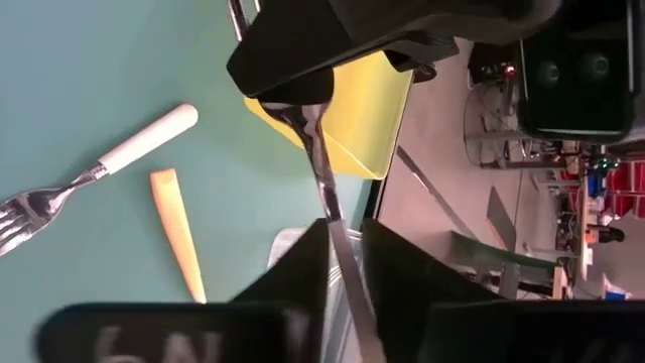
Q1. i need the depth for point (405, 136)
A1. I'd say 227.8 centimeters.

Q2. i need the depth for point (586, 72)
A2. I'd say 10.7 centimeters.

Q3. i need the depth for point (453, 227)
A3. I'd say 289.7 centimeters.

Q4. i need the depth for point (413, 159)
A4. I'd say 236.4 centimeters.

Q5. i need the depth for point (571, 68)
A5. I'd say 11.0 centimeters.

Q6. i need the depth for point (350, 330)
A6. I'd say 41.0 centimeters.

